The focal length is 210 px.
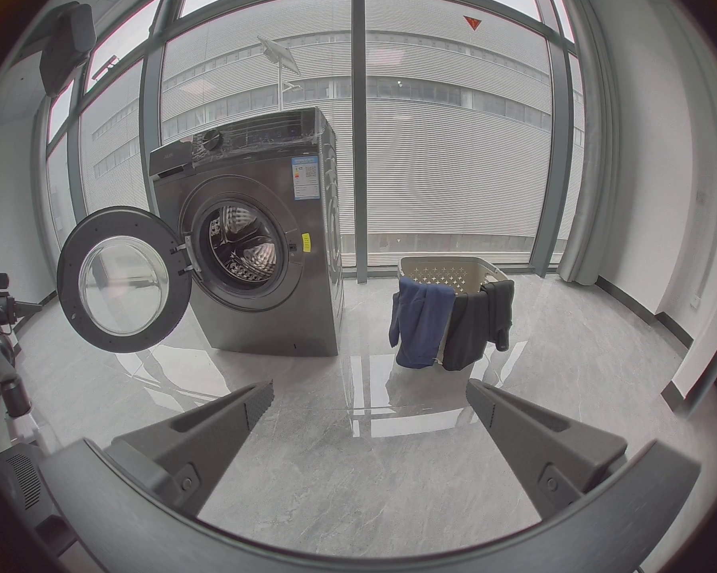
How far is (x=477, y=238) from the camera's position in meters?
1.375

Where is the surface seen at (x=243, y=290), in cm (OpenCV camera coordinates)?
(-39.5, 1.6, 66.4)

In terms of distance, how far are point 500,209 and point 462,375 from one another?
1239 millimetres

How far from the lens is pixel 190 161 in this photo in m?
0.430

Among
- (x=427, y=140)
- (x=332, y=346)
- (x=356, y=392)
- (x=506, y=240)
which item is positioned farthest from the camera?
(x=506, y=240)

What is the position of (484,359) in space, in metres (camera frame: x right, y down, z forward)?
(0.512, 0.304, 0.743)

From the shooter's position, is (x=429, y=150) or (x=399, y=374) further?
(x=429, y=150)

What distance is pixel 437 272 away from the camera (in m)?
0.823

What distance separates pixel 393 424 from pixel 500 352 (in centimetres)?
55.7

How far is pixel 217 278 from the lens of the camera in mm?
647

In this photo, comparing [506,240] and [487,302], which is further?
[506,240]

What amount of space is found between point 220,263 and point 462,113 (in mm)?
1541

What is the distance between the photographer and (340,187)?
1167 mm

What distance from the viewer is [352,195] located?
118.5 cm

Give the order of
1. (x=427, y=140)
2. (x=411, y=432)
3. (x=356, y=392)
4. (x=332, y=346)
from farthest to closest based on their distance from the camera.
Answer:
(x=427, y=140), (x=332, y=346), (x=356, y=392), (x=411, y=432)

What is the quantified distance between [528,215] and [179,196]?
2053 millimetres

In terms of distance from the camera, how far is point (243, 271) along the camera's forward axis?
0.703 meters

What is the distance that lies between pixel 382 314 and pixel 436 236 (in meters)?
0.717

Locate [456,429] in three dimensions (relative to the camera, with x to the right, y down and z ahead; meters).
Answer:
(0.291, 0.435, 0.520)

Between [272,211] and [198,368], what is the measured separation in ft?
2.429

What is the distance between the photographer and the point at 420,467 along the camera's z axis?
43.9 cm

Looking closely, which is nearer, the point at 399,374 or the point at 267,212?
the point at 267,212

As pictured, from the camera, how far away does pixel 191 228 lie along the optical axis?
0.547 m
